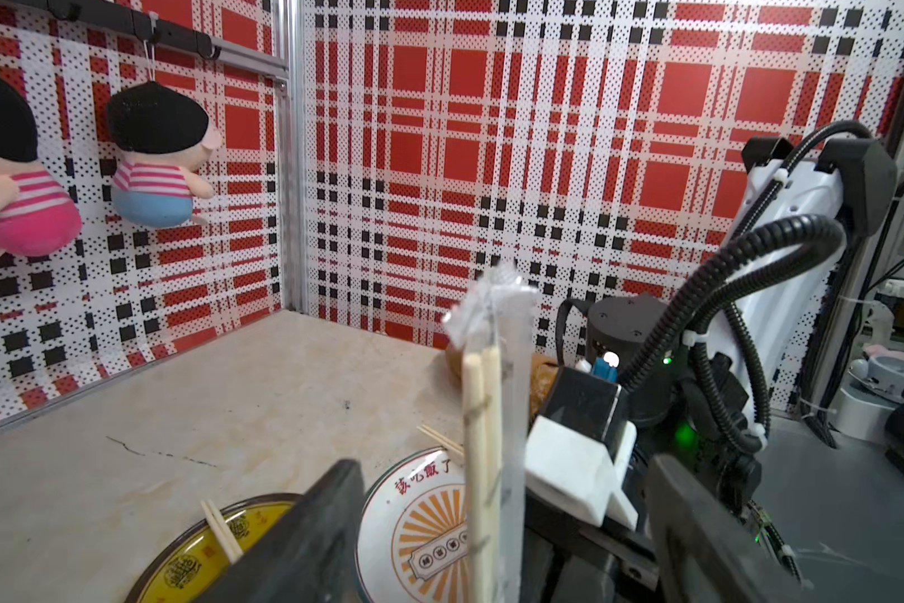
Operator: Is the target, the round yellow plate at pixel (185, 569), left or right of where the fingers are? Use a full sentence.
Robot: The lateral correction needed for the round yellow plate at pixel (185, 569) is to the left.
Operator: Would the hand remain short of the round yellow plate at pixel (185, 569) following a 9 inches forward move along its axis? Answer yes or no.
Robot: No.
